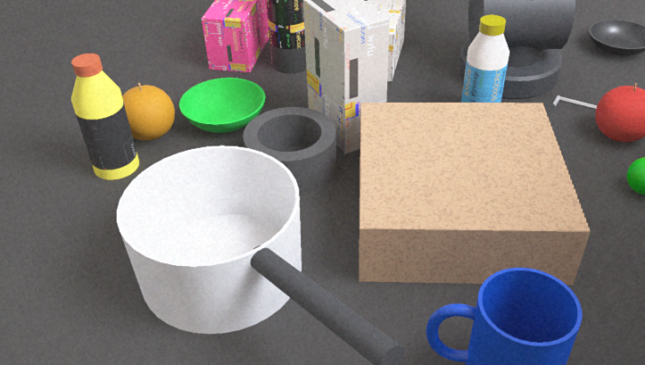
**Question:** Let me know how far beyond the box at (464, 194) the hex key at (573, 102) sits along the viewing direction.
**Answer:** Subtracting the depth of the box at (464, 194) from that of the hex key at (573, 102) gives 24.8 cm.

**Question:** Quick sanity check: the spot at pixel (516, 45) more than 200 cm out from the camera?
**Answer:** nope

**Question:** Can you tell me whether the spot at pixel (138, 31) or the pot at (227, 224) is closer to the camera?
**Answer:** Checking the spot at pixel (138, 31) against the pot at (227, 224), the one with less depth is the pot at (227, 224).

